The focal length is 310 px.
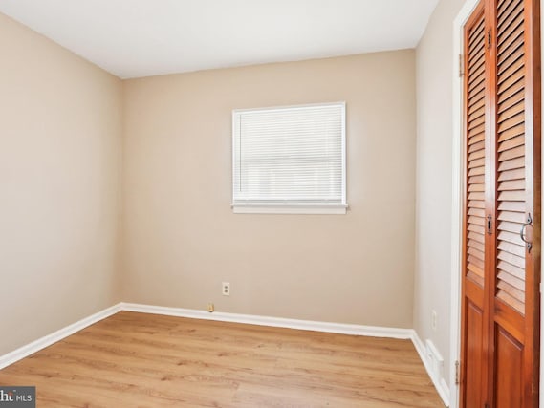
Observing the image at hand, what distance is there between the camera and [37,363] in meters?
2.23

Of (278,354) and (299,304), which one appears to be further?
(299,304)

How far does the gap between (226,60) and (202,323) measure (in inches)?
98.0

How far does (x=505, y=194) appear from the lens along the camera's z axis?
3.85ft

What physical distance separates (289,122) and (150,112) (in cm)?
149

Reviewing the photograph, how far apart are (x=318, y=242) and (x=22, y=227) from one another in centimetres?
234

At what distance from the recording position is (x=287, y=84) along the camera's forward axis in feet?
9.40

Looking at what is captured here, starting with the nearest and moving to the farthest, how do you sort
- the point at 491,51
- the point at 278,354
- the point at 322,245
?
the point at 491,51 < the point at 278,354 < the point at 322,245

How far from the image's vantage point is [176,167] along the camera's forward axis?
315cm

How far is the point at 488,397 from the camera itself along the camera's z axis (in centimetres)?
131

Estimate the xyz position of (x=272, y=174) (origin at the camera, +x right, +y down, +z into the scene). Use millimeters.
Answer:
(10, -279, 2908)

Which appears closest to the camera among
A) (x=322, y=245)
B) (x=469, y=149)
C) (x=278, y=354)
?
(x=469, y=149)

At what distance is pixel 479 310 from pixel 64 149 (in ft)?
10.4

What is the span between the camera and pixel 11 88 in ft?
7.34

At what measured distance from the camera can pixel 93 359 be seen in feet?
7.53

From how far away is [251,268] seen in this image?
2975 millimetres

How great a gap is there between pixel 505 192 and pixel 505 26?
630 millimetres

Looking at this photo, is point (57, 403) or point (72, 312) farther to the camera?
point (72, 312)

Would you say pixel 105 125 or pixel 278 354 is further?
pixel 105 125

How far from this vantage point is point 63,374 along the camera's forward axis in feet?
6.89

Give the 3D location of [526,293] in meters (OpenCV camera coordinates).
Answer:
(0.82, 0.29, 0.98)

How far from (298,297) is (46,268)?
6.98 feet

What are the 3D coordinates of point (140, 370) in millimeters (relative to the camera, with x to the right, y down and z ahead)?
(-914, 1153, 2157)
